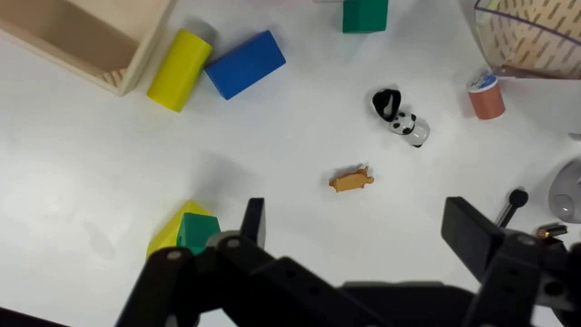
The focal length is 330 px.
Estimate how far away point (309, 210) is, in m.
0.360
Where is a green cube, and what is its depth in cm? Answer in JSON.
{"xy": [364, 16], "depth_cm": 28.8}
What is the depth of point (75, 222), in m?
0.287
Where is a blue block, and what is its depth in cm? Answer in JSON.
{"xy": [245, 65], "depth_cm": 26.9}
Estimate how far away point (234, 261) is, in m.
0.105
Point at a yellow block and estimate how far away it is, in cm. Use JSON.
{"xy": [170, 231], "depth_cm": 29.4}
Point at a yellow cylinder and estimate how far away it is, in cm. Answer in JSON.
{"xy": [179, 70], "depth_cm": 25.6}
